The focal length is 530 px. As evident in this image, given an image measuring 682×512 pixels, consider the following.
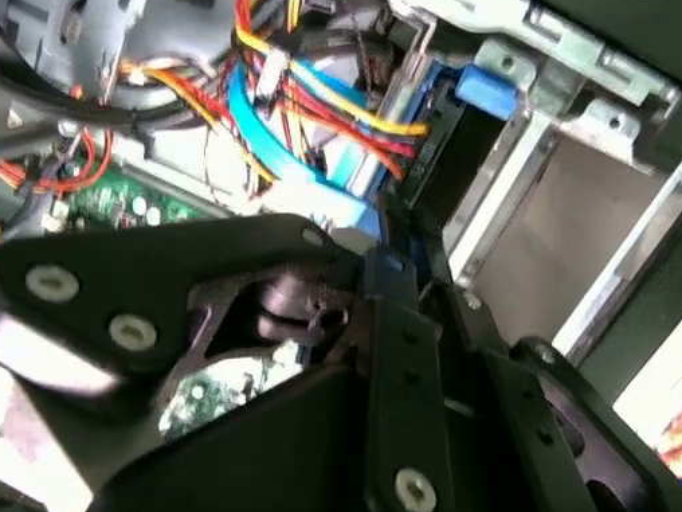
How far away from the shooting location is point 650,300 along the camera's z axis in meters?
0.152

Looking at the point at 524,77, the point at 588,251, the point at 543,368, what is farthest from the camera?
the point at 588,251

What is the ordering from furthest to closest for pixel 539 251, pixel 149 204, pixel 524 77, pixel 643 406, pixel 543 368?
1. pixel 643 406
2. pixel 149 204
3. pixel 539 251
4. pixel 524 77
5. pixel 543 368

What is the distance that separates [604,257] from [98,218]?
0.274 m

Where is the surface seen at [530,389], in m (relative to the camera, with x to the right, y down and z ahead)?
(0.035, 0.024, 0.094)

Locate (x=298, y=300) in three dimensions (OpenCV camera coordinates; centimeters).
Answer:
(-0.9, 0.9, 10.9)

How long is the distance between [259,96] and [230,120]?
85 mm

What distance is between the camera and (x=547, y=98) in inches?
6.04

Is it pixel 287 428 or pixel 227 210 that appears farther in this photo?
pixel 227 210

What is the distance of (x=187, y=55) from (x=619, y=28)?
236mm

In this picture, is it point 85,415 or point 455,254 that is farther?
point 455,254

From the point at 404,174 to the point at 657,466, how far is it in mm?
98

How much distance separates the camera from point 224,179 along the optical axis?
317 mm

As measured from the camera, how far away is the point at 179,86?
235mm

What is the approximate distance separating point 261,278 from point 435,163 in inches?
3.03

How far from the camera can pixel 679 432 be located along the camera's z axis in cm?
35.5

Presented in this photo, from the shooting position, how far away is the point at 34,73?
0.223 metres

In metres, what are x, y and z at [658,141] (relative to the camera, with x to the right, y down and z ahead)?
(0.087, -0.031, 0.141)

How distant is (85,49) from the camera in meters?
0.246

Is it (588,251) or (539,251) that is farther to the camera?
(539,251)

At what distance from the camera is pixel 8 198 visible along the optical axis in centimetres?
32.9

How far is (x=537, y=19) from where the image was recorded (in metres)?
0.132

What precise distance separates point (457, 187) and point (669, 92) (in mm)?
62
